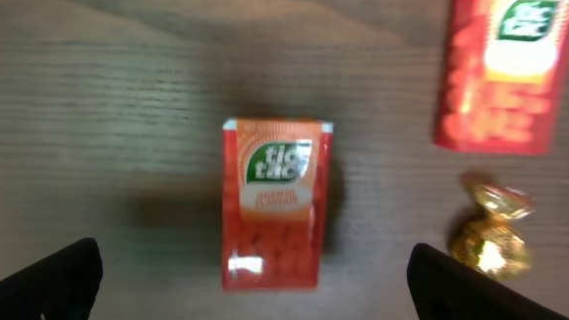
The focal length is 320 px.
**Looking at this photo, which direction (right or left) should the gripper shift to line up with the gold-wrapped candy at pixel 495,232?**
Right.

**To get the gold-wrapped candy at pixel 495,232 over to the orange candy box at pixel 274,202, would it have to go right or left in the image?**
Left.

